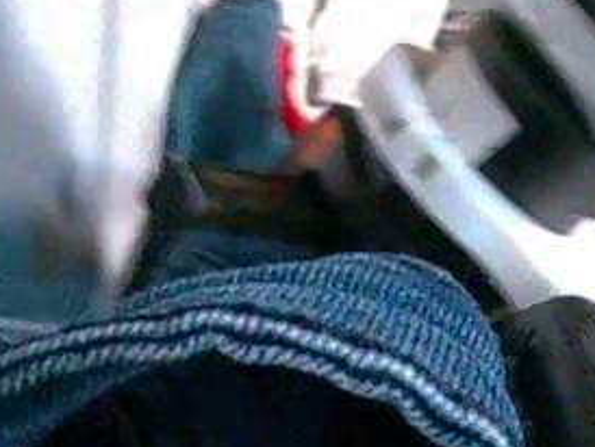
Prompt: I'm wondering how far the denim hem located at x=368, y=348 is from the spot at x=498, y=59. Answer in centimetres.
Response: My estimate is 9.3 centimetres.

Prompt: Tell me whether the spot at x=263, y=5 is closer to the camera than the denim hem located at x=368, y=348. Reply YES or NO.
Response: NO.

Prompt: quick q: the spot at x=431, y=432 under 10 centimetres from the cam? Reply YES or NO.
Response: YES.

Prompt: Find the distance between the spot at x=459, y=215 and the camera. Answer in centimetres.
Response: It's 14.5 centimetres away.

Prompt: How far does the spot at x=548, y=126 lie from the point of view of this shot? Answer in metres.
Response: About 0.139 metres.

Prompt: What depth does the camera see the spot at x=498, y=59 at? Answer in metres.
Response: Roughly 0.144 metres from the viewpoint.

